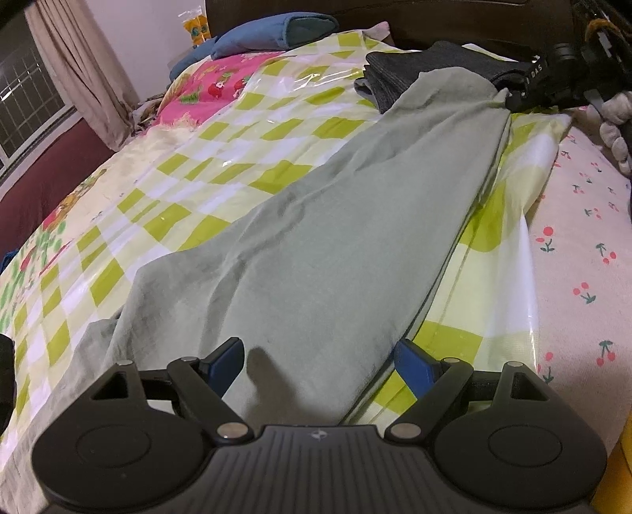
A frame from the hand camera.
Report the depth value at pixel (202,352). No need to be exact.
17 centimeters
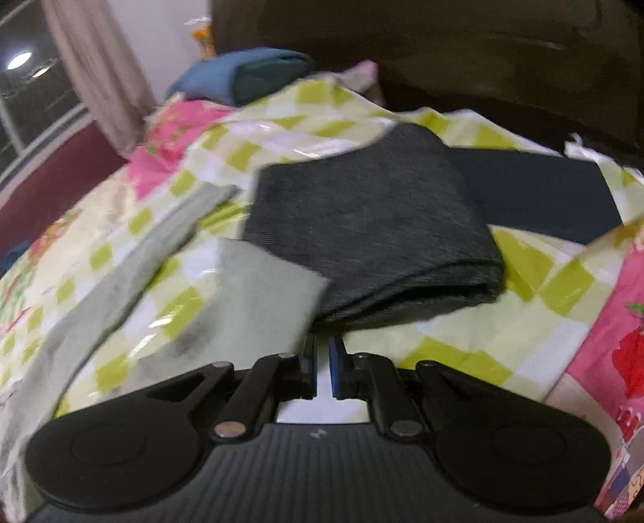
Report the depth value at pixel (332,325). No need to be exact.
23 centimeters
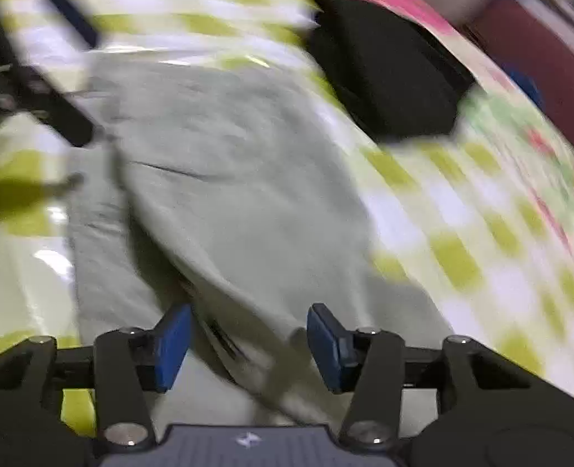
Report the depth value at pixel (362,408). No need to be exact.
7 centimeters
